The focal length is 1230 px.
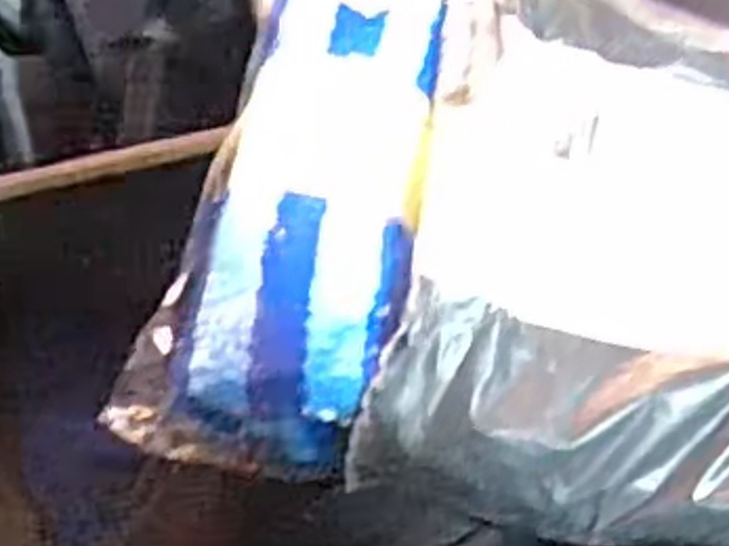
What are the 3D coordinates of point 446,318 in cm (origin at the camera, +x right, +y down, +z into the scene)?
(2.7, 1.5, 40.2)

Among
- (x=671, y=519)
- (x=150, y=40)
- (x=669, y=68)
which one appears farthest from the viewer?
(x=150, y=40)

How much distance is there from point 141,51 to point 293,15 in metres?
0.387

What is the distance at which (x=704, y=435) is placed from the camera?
39.6cm

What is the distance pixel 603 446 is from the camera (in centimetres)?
39.9

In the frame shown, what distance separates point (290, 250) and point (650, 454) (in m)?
0.136

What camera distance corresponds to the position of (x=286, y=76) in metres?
0.435

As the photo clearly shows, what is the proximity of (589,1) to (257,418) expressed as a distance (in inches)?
7.37

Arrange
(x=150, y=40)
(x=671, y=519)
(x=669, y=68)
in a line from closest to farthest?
(x=671, y=519) < (x=669, y=68) < (x=150, y=40)

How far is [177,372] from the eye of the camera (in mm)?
407

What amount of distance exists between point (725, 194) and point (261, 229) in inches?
6.37

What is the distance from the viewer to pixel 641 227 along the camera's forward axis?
0.427 meters

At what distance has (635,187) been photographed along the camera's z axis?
43.3cm

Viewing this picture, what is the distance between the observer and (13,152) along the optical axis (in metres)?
0.839

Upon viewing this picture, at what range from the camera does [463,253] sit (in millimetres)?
425

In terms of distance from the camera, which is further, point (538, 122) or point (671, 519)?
point (538, 122)

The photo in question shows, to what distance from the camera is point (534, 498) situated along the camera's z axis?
398 millimetres

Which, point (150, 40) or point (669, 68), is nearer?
point (669, 68)

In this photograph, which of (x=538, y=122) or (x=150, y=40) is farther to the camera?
(x=150, y=40)

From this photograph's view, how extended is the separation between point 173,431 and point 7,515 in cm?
57.7

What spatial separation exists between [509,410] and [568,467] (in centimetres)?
2.7

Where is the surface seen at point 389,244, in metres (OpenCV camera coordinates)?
(0.009, -0.010, 0.421)

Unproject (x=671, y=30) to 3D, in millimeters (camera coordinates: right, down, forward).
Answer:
(110, -87, 434)
